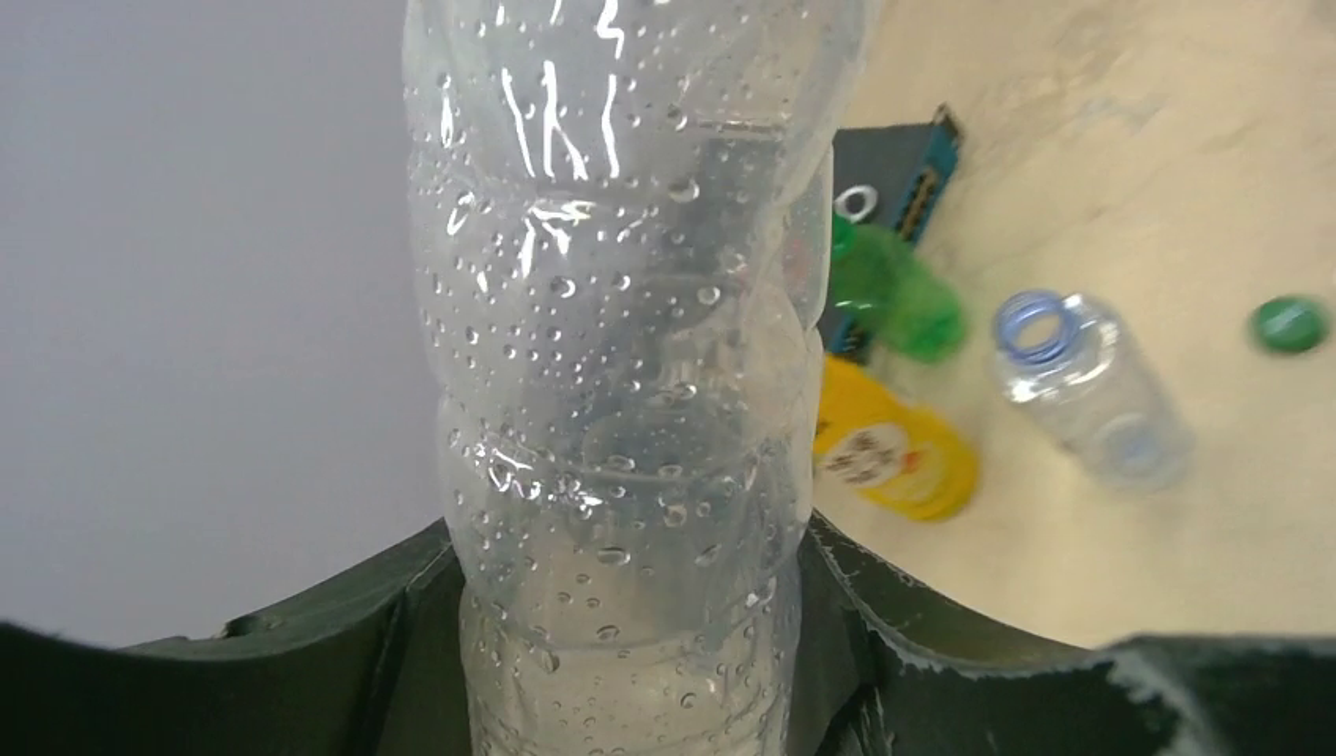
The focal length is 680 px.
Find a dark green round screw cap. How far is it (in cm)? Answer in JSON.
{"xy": [1292, 326], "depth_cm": 35.4}
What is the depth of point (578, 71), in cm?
7.4
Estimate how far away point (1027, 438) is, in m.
0.438
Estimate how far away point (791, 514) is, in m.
0.104
